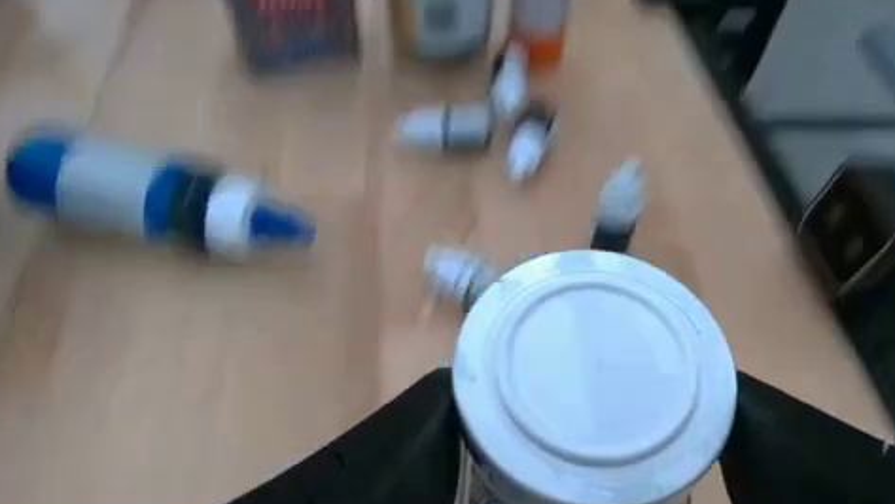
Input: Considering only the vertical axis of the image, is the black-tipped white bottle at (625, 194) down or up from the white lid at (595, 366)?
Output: up
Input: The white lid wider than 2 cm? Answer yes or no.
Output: yes
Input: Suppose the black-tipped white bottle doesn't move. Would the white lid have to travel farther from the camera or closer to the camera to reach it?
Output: farther
